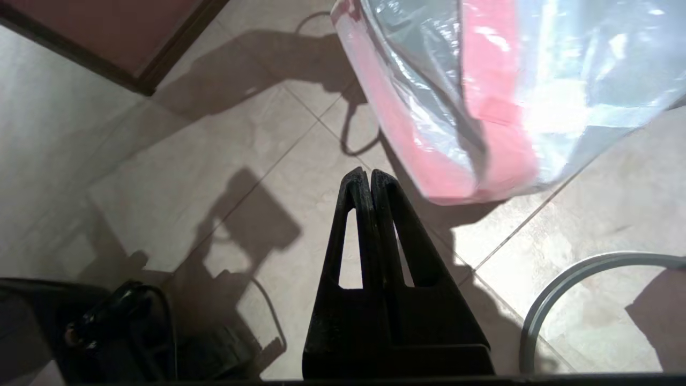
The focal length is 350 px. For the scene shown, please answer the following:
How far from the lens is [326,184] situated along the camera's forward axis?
0.506 metres

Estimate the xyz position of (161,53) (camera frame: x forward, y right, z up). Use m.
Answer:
(0.610, -0.325, 0.250)

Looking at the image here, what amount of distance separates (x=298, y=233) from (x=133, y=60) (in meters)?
0.423

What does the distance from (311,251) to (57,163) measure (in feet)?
1.908

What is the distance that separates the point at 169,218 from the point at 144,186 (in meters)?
0.085

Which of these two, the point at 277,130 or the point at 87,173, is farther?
the point at 87,173

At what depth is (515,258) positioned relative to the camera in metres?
0.412

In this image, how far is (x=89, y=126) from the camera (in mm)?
679

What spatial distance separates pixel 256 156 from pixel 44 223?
477mm

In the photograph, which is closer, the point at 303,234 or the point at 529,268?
the point at 529,268

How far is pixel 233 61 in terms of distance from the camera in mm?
595

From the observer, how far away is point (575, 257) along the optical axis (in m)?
0.393

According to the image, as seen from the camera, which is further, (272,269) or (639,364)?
(272,269)

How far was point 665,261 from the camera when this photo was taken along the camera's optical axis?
0.364 meters

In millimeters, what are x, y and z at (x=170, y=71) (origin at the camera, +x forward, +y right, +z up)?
(638, -323, 229)

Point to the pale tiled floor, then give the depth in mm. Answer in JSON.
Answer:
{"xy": [215, 161], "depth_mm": 573}

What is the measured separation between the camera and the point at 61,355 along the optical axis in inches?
11.81

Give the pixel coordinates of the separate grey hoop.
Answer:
(557,278)

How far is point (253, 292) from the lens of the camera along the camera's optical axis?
51.3cm
